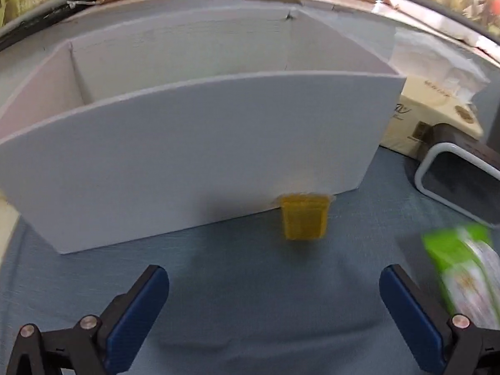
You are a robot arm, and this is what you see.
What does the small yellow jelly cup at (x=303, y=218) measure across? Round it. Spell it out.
Three centimetres.
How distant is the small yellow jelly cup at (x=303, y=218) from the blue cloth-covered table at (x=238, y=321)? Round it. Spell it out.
Eight centimetres.
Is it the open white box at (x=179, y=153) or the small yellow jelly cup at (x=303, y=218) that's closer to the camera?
The open white box.
